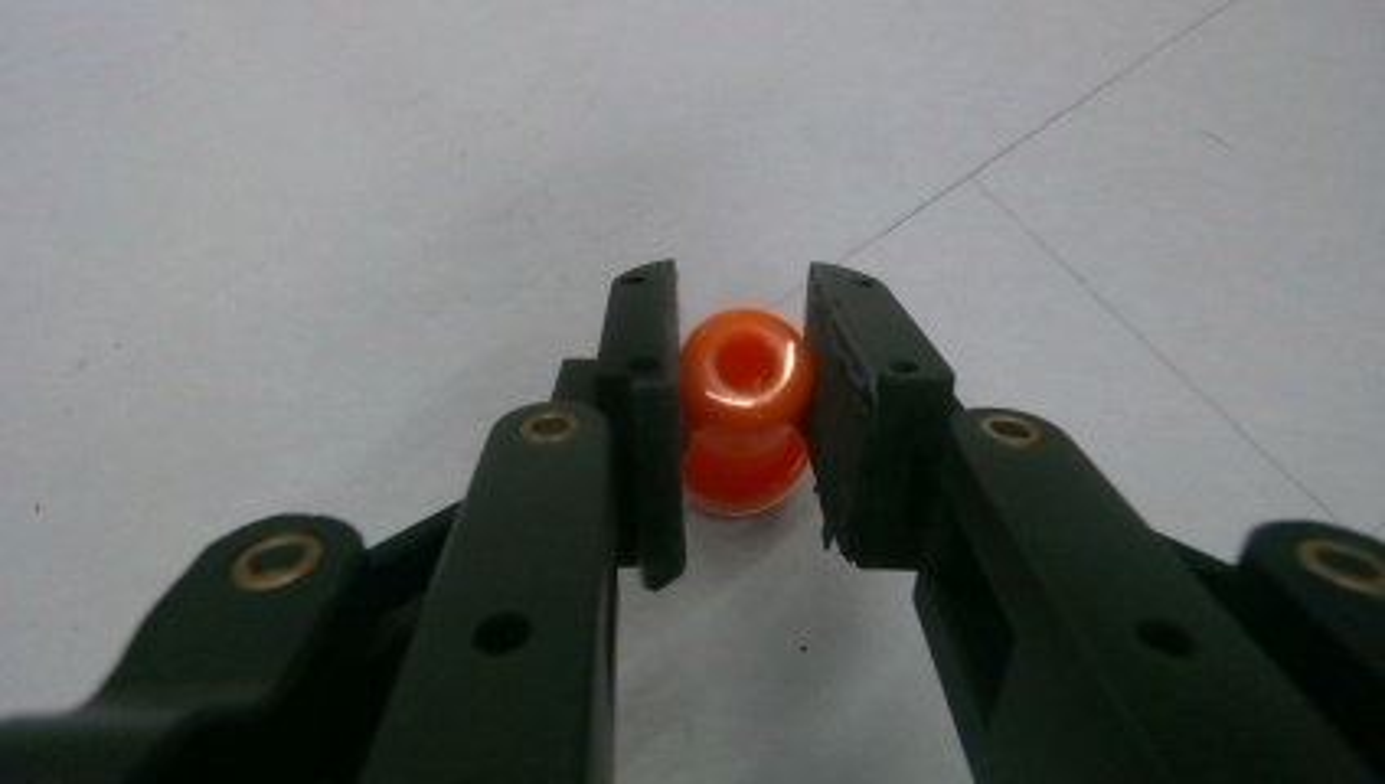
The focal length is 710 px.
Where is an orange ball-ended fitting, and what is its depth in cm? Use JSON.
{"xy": [746, 360], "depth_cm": 10.6}
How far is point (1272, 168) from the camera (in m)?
0.142
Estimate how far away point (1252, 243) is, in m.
0.136
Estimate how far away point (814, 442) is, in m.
0.104
